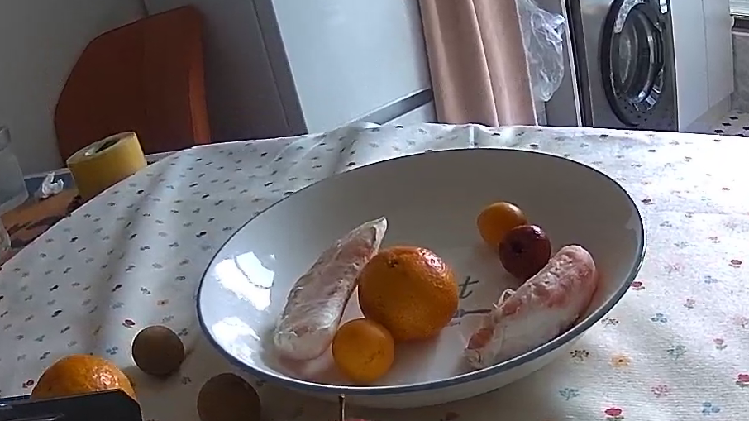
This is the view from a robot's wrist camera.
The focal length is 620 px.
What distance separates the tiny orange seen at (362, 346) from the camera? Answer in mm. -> Estimated at 241 mm.
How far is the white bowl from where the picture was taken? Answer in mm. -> 350 mm.
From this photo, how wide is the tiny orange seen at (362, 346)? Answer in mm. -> Just about 25 mm.
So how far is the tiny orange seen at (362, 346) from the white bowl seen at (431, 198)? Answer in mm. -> 138 mm
